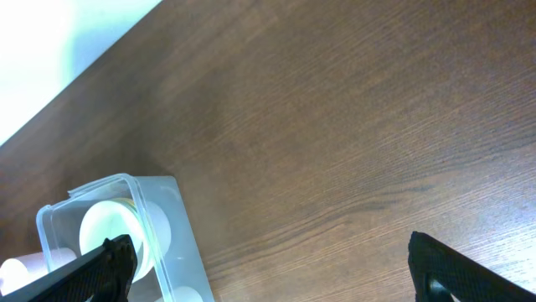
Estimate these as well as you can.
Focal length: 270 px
I need to know whether the container seen at (181, 243) is less than 200 mm from the hand's fingertips. Reply YES or NO.
NO
